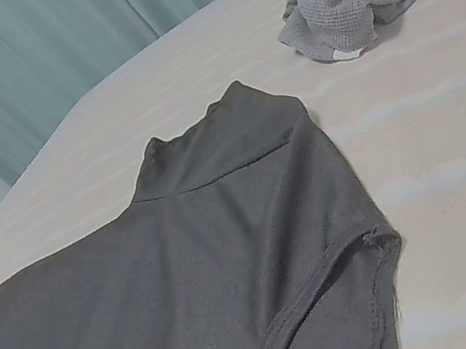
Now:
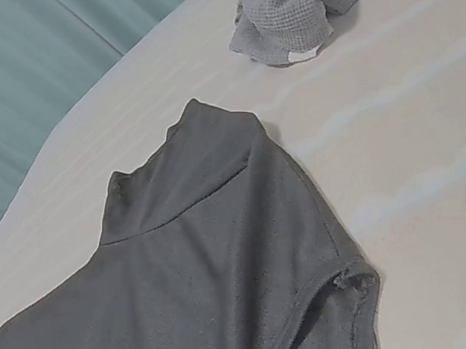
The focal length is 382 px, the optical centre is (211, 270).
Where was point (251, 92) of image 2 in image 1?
[294, 81]
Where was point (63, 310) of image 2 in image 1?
[88, 259]
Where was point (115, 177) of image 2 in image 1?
[153, 143]
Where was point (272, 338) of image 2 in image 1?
[300, 285]
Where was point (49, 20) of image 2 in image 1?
out of view
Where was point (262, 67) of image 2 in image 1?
[307, 61]
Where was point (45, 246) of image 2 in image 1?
[69, 203]
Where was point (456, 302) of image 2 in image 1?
[465, 265]
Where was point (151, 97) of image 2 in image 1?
[191, 77]
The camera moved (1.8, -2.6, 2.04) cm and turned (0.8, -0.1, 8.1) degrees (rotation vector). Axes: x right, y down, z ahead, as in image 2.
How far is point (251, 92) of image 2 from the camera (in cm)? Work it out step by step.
In image 1: (294, 81)
Lens distortion: too large to triangulate
Estimated depth ≈ 31.4 cm
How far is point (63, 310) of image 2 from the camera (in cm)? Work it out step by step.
In image 1: (88, 259)
Lens distortion: too large to triangulate
Estimated depth ≈ 34.1 cm
